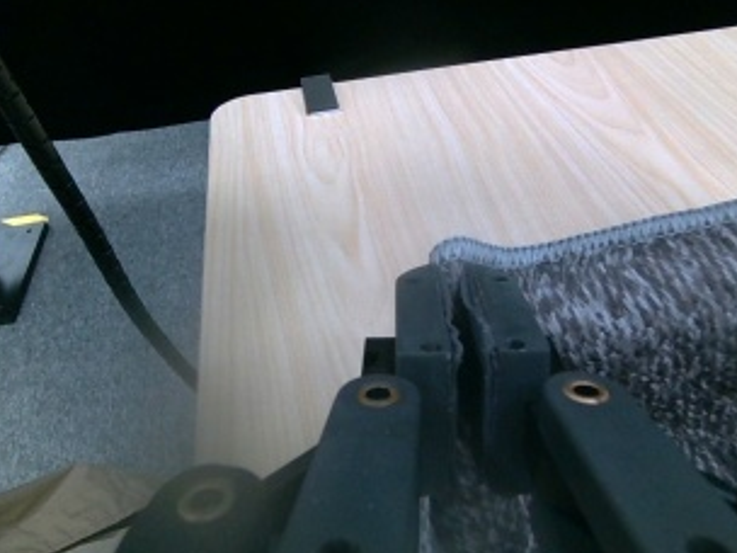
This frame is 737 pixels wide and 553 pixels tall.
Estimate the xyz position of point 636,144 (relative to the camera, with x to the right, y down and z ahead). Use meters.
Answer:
(0.155, -0.077, 0.294)

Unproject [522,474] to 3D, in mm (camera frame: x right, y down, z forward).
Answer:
(24, 30, 79)

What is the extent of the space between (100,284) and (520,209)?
45.80 inches

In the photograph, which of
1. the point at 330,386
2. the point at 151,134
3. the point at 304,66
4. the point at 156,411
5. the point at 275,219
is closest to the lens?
the point at 330,386

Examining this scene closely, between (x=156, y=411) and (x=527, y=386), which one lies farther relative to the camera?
(x=156, y=411)

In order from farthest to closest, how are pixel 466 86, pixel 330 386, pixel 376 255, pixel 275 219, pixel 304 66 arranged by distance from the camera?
pixel 304 66, pixel 466 86, pixel 275 219, pixel 376 255, pixel 330 386

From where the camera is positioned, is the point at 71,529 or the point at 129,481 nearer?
the point at 71,529

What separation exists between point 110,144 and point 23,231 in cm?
39.5

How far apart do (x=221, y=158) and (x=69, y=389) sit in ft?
2.96

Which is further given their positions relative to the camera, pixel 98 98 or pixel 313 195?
pixel 98 98

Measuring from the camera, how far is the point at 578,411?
6.5 centimetres

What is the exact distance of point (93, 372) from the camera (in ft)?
3.44

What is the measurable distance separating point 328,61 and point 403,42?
0.544 feet

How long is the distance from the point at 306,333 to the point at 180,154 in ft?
4.79

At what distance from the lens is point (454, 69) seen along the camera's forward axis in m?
0.37

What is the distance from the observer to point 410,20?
3.426ft

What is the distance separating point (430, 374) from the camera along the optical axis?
0.08m

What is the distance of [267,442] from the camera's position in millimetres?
193

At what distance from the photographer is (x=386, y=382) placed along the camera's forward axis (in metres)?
0.07

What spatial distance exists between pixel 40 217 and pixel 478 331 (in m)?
1.56

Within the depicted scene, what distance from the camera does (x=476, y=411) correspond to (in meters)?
0.08

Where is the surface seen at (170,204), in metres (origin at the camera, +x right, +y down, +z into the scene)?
(-0.503, -0.183, 1.385)

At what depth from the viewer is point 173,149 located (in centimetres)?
156.5
